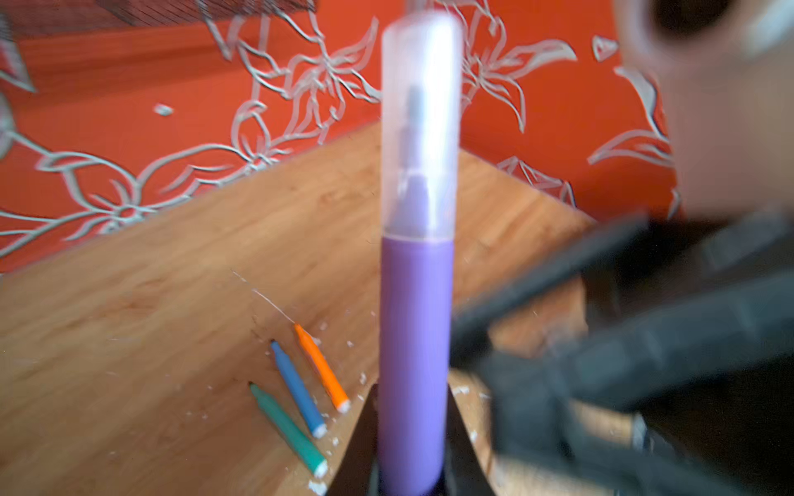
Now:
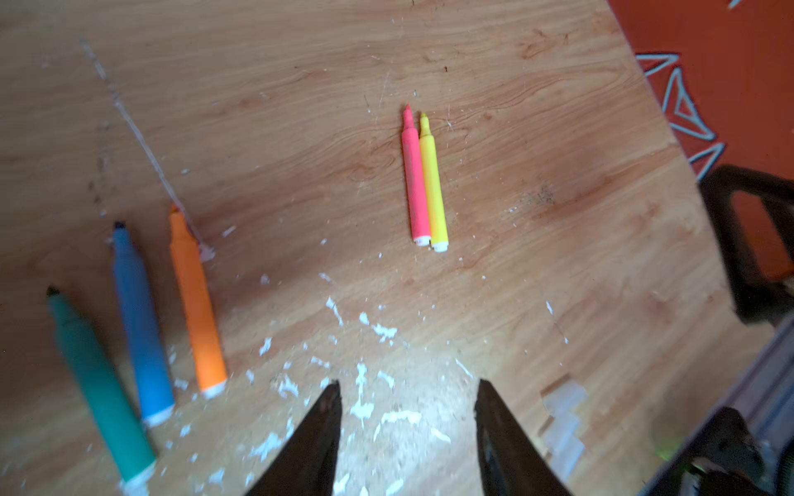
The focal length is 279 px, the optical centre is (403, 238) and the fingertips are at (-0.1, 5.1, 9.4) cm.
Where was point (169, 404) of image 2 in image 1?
[323, 423]
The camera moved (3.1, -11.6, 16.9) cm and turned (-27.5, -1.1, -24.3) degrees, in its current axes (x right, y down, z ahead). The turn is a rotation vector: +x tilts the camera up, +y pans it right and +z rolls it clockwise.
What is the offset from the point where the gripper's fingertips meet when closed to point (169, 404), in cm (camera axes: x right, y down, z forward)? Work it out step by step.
In image 1: (323, 423)
Lens distortion: small
With the camera's turn undone = (323, 423) rotated by (27.5, 1.1, 24.3) degrees = (306, 232)
Parallax in y = 232 − 404 = -172 px
Pixels from centre = 232 − 238 = -6 px
Depth = (focal length × move down − pixels from centre × move ahead) ÷ parallax = (279 × (-11.6) − (-6) × 16.9) ÷ (-172) = (-3236.4 − (-101.4)) ÷ (-172) = -3135 ÷ (-172) = 18.2 cm
Right of the camera ≈ -15.3 cm
Down from the camera ≈ 10.1 cm
Offset = (right, down, depth) − fingertips = (-15.3, 10.1, 18.2) − (-0.1, 5.1, 9.4) = (-15.2, 5.0, 8.8) cm
If I closed now, would that point be between the fingertips? no
